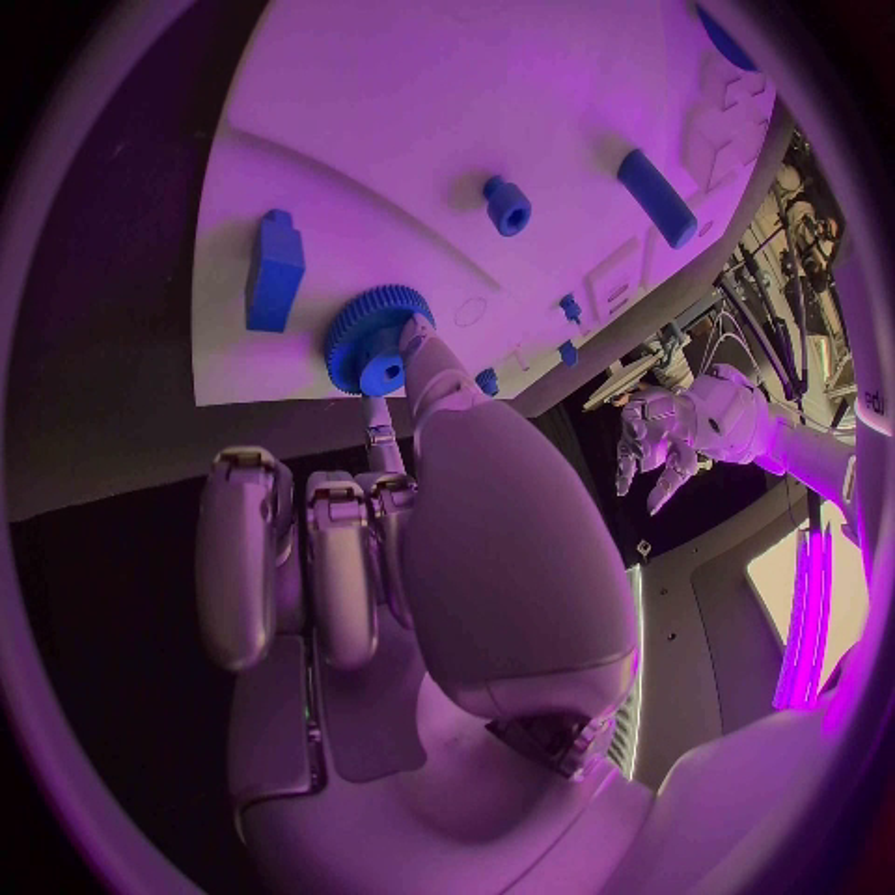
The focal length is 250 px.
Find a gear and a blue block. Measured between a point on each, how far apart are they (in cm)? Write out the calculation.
Gear: at (373, 340), depth ~ 10.9 cm
Blue block: at (276, 271), depth ~ 5.0 cm
Gap across the image ~ 1.2 cm
Depth gap = 10.9 - 5.0 = 5.9 cm
Distance = sqrt(gap across the image**2 + depth gap**2) = sqrt(1.2**2 + 5.9**2) = 6.0 cm
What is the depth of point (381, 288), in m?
0.102
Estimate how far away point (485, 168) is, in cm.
6.5
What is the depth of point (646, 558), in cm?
206.5
